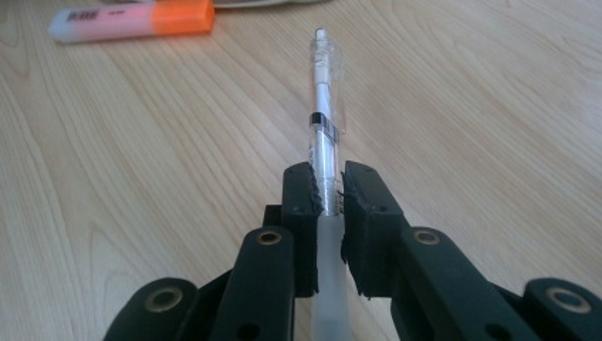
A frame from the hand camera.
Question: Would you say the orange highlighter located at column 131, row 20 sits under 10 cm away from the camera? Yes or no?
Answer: no

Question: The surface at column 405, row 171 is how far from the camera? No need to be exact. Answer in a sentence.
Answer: I'd say 16 cm.

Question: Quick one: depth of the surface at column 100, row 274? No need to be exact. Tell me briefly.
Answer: Roughly 15 cm.

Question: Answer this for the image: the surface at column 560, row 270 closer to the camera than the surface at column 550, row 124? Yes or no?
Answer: yes

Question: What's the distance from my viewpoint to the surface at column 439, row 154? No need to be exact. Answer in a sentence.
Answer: It's about 16 cm away.

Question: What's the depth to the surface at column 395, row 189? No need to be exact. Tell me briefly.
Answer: Close to 15 cm.

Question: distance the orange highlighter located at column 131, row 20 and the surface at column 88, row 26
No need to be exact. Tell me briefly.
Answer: Roughly 3 cm.

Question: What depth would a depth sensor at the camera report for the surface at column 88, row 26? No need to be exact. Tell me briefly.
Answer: Close to 21 cm.

